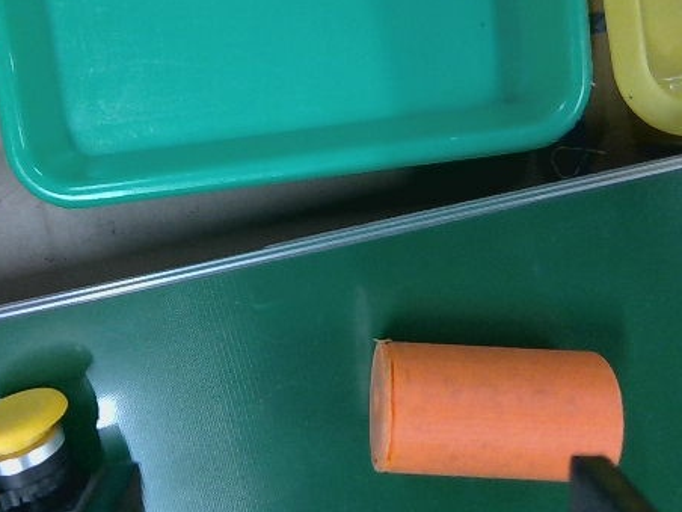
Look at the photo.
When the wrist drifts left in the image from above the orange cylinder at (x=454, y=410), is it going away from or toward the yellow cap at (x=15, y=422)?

Toward

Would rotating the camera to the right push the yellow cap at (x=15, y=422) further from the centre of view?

Yes

